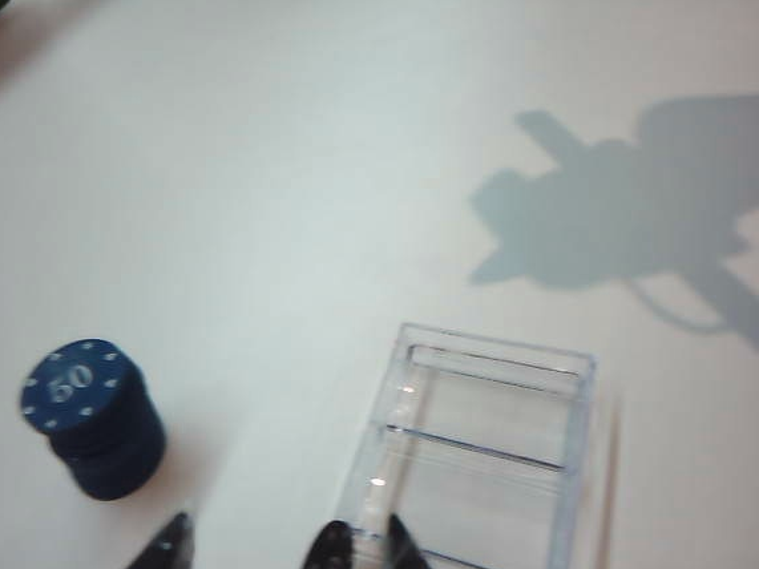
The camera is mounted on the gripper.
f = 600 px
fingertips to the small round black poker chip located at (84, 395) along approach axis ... 4.1 inches
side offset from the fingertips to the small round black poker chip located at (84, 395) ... Left by 3.3 inches
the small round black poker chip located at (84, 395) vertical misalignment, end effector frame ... Down by 2.2 inches
